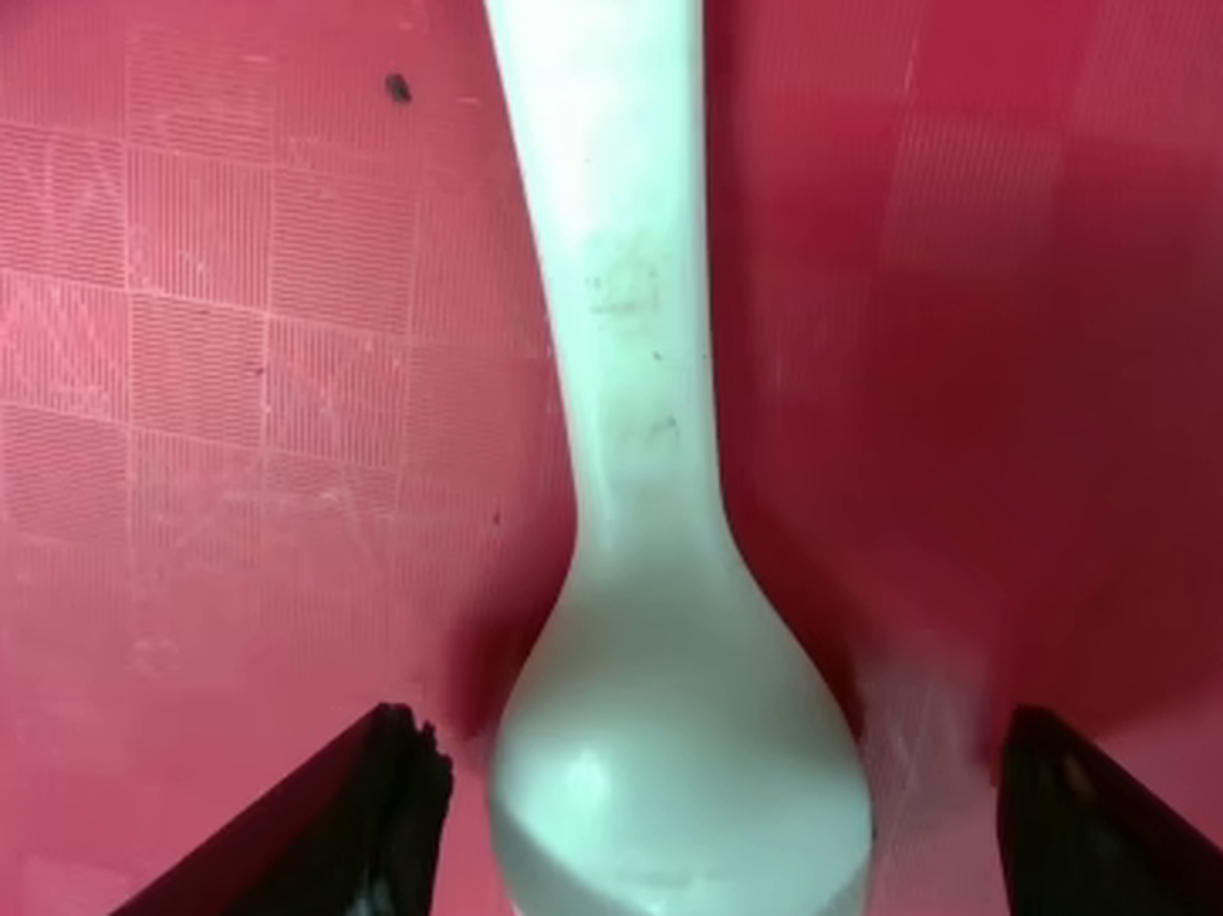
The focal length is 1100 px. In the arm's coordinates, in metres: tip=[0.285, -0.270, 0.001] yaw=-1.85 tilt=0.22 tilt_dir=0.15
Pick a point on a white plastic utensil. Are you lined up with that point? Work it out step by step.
White plastic utensil: pixel (677, 796)
Going straight down, the gripper lands at: (710, 763)
Gap right in the image ~ -0.002 m
Gap up in the image ~ -0.001 m
Image right, in the arm's axes = (cos(yaw), sin(yaw)) = (cos(-1.85), sin(-1.85)) = (-0.276, -0.961)
Image up, in the arm's axes = (-sin(yaw), cos(yaw)) = (0.961, -0.276)
Move = gap right * image right + gap up * image up = -0.002 * (-0.276, -0.961) + (-0.001) * (0.961, -0.276) = (0.000, 0.002) m
Goal = tip + move = (0.285, -0.270) + (0.000, 0.002) = (0.285, -0.268) m
Distance to move = sqrt(0.000**2 + 0.002**2) = 0.002 m
Lined up (within 0.02 m)? 0.002 < 0.02, so yes
